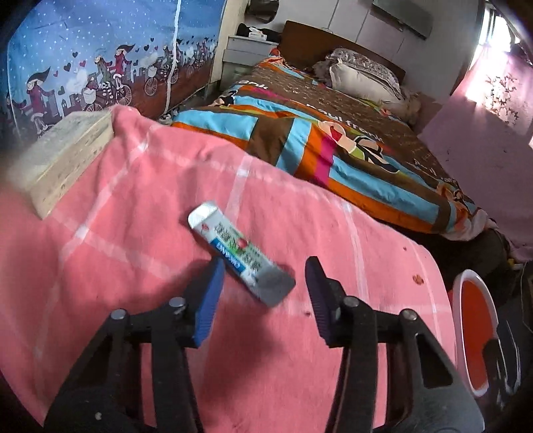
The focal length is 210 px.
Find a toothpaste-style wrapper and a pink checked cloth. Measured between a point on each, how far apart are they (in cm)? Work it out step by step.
Toothpaste-style wrapper: at (240, 258), depth: about 12.3 cm
Pink checked cloth: at (133, 233), depth: about 11.6 cm
Difference in the image plane: about 7.3 cm
Depth difference = 12.3 - 11.6 = 0.7 cm
Distance = sqrt(difference in the image plane^2 + depth difference^2) = sqrt(7.3^2 + 0.7^2) = 7.3 cm
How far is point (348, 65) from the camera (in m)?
1.321
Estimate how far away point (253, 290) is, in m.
0.115
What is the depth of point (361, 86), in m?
1.354
